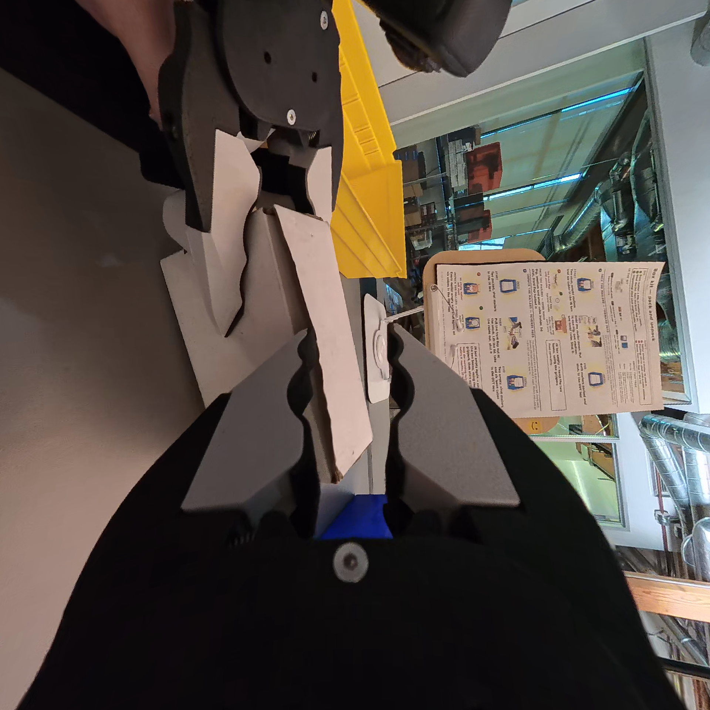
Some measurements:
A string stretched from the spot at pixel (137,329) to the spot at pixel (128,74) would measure 14.6 centimetres.
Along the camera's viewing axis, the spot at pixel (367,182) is 52.4 centimetres out.
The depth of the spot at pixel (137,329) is 18.5 centimetres.
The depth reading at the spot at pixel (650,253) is 303.6 centimetres.
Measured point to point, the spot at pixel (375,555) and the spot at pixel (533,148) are 538.5 centimetres apart.
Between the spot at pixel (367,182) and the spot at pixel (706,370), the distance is 298.7 centimetres.
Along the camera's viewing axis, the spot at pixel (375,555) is 5.1 centimetres out.
